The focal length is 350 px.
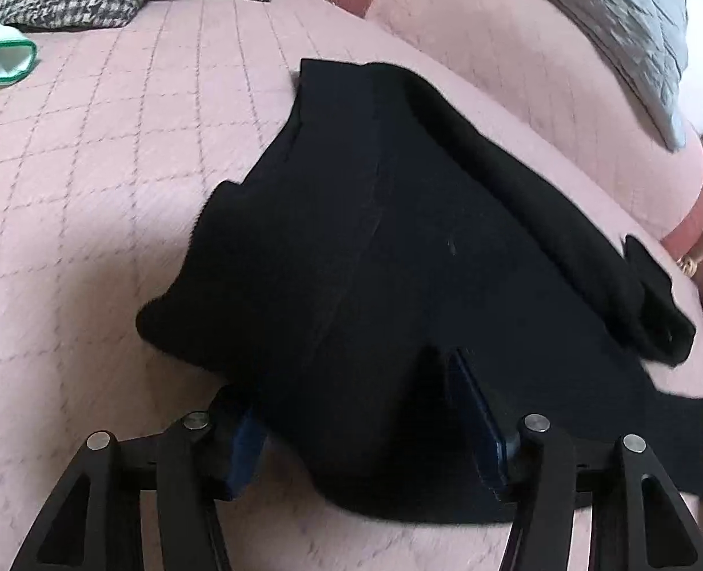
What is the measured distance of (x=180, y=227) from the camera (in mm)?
131

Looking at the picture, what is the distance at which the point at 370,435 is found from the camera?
0.369ft

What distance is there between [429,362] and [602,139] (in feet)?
1.59

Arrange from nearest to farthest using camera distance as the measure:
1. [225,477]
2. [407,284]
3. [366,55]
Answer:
[225,477]
[407,284]
[366,55]

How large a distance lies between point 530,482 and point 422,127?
0.724 ft

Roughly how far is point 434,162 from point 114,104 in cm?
19.6

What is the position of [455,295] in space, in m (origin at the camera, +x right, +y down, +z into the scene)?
(0.049, 0.005, 0.160)

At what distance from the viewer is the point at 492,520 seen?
0.360 ft

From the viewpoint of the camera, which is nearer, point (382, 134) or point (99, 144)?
point (99, 144)

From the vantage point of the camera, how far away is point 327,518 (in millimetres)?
100

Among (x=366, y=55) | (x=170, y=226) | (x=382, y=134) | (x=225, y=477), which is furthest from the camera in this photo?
(x=366, y=55)

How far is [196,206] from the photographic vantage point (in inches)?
5.44

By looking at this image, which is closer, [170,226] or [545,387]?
[170,226]

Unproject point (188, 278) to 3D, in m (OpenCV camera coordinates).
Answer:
(-0.055, -0.002, 0.110)

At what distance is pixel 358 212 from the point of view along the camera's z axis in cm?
14.8

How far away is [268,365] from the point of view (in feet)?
0.34

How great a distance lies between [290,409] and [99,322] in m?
0.07

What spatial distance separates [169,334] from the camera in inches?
4.12

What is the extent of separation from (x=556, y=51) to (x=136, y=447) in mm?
558

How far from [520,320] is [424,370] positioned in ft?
0.24

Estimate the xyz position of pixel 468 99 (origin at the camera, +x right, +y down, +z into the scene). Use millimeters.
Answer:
(126, -200, 327)

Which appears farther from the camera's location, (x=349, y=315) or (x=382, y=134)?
(x=382, y=134)

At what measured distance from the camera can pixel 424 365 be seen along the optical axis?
5.23 inches
